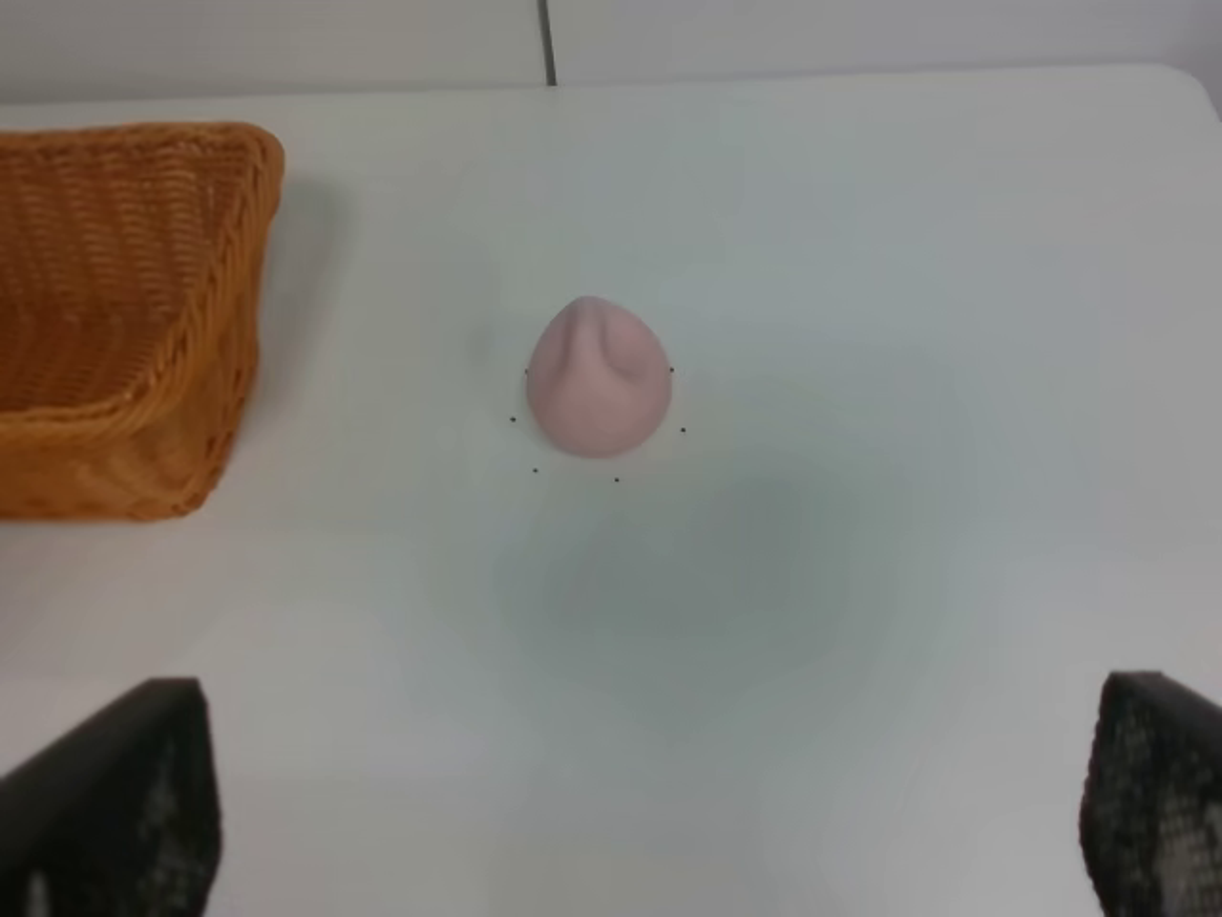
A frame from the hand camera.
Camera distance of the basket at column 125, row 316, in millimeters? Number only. 569
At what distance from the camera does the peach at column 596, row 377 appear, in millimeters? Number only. 476
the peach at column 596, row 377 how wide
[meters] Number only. 0.063
